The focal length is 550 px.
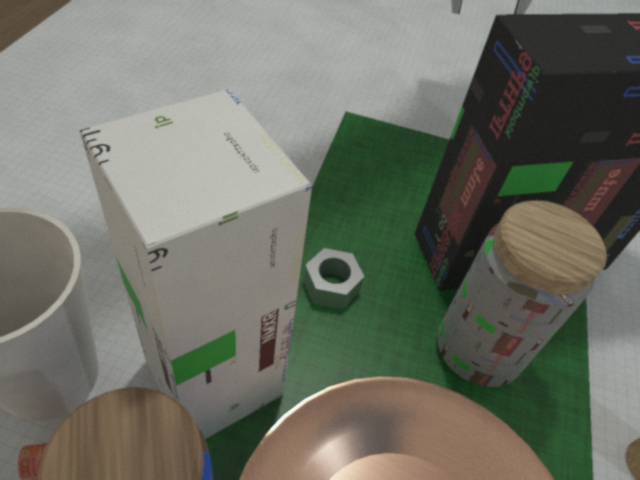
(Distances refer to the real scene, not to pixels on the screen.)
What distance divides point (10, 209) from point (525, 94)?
0.937 feet

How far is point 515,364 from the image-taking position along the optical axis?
13.86 inches

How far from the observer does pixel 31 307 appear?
0.35 metres

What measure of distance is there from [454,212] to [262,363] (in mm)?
178

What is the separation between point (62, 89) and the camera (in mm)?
543

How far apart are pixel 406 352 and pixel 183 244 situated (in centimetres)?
24.1

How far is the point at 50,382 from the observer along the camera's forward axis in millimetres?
299

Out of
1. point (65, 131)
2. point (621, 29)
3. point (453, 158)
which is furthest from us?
point (65, 131)

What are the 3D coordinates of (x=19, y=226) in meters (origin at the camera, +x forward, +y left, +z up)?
(0.301, 0.166, 0.007)

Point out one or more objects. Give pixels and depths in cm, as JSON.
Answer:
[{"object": "jar", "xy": [519, 291], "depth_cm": 30.0}, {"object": "nut", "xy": [333, 266], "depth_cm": 42.4}]

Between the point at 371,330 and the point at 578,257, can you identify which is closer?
the point at 578,257

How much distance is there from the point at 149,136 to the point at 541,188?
0.827 feet

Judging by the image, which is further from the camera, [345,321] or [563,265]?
[345,321]

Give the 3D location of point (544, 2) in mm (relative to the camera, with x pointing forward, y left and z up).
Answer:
(785, -323, 341)

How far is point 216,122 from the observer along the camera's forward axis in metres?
0.23

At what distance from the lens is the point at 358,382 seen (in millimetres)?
350

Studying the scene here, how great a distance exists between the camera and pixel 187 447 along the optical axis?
207 millimetres

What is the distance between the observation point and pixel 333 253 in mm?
418
